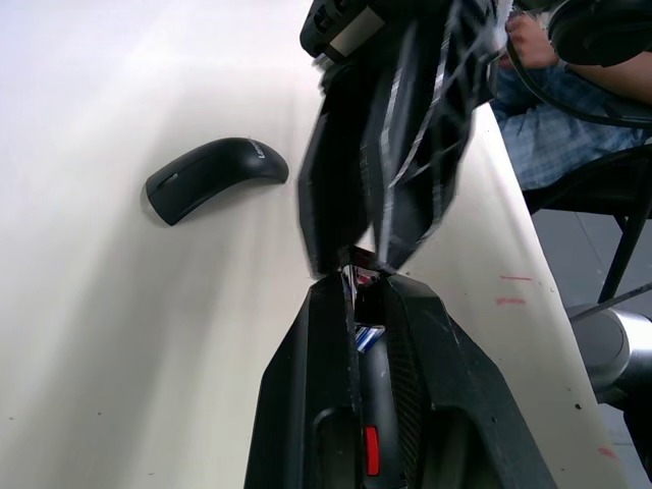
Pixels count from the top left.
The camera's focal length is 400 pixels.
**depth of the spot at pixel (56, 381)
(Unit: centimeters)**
22.0 cm

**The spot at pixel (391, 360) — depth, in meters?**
0.083 m

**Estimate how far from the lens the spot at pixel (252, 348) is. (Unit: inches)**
9.3 in

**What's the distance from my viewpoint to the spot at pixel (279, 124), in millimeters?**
375 mm

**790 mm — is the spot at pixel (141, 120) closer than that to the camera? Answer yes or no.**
yes

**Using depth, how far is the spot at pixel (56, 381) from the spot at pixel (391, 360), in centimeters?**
21.9 cm

